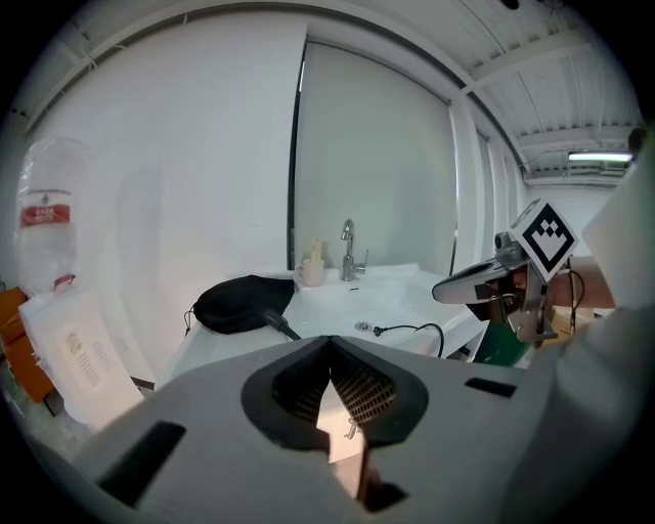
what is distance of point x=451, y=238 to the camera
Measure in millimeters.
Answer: 1119 millimeters.
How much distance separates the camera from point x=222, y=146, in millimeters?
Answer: 478 millimeters from the camera.
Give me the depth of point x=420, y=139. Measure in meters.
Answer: 0.922 meters from the camera.
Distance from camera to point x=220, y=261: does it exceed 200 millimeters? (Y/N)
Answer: Y
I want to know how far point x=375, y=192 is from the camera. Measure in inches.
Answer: Roughly 33.7 inches.
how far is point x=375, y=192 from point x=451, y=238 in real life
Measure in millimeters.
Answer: About 859 millimeters, straight-line.
